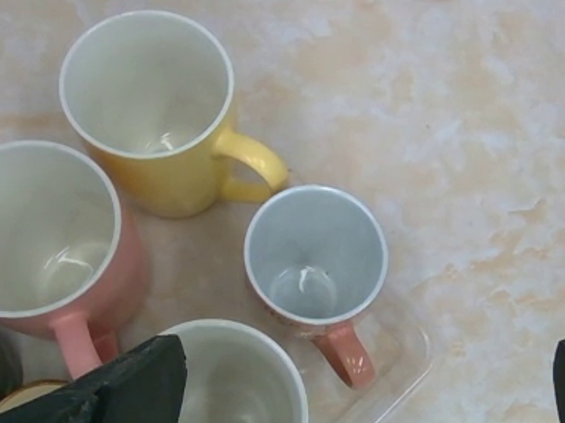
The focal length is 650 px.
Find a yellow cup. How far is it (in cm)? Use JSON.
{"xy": [147, 71], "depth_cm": 34.9}
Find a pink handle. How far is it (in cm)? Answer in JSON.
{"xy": [342, 348], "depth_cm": 31.5}
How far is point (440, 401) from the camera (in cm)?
38.5
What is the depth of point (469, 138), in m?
0.438
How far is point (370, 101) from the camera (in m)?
0.437
